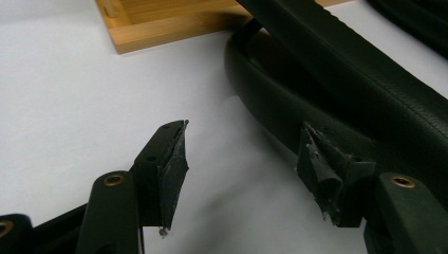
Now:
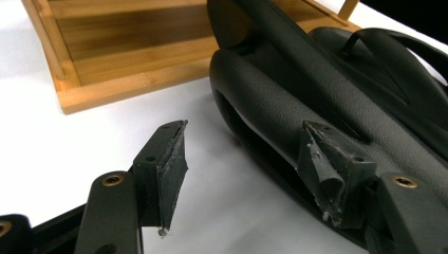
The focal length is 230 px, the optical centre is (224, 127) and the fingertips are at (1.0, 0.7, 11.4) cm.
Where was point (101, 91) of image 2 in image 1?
[154, 30]
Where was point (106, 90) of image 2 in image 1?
[158, 29]
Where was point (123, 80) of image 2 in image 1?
[174, 20]
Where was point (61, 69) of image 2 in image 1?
[111, 5]
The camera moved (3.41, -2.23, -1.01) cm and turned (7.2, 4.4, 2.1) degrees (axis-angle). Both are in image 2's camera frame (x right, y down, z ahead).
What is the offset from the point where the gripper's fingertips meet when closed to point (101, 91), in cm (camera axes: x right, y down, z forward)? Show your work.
Match in image 1: (154, 30)
Lens distortion: small
Corrected for the turn = (154, 30) rotated by (-7.2, -4.4, -2.1) degrees = (135, 63)
Parallax in x = 135 − 101 = 34 px
Pixels from centre = 135 − 224 = -89 px
Depth = (focal length × move right − pixels from centre × move ahead) ÷ parallax = (230 × 3.41 − (-89) × (-1.01)) ÷ 34 = (784.3 − 89.89) ÷ 34 = 694.41 ÷ 34 = 20.4 cm
Right of the camera = (x − centre x) × depth ÷ focal length = (101 − 224) × 20.4 ÷ 230 = -10.9 cm
Down from the camera = (y − centre y) × depth ÷ focal length = (91 − 127) × 20.4 ÷ 230 = -3.2 cm
Offset = (right, down, depth) − fingertips = (-10.9, -3.2, 20.4) − (1.0, 0.7, 11.4) = (-11.9, -3.9, 9.0) cm
Would closing now pinch that exact spot? no
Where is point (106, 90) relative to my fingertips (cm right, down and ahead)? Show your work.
Match in image 1: (158, 29)
Lens distortion: small
Corrected for the turn = (158, 29) rotated by (-7.2, -4.4, -2.1) degrees = (139, 62)
Parallax in x = 139 − 106 = 33 px
Pixels from centre = 139 − 224 = -85 px
Depth = (focal length × move right − pixels from centre × move ahead) ÷ parallax = (230 × 3.41 − (-85) × (-1.01)) ÷ 33 = (784.3 − 85.85) ÷ 33 = 698.45 ÷ 33 = 21.2 cm
Right of the camera = (x − centre x) × depth ÷ focal length = (106 − 224) × 21.2 ÷ 230 = -10.9 cm
Down from the camera = (y − centre y) × depth ÷ focal length = (90 − 127) × 21.2 ÷ 230 = -3.4 cm
Offset = (right, down, depth) − fingertips = (-10.9, -3.4, 21.2) − (1.0, 0.7, 11.4) = (-11.9, -4.1, 9.8) cm
Would closing now pinch that exact spot? no
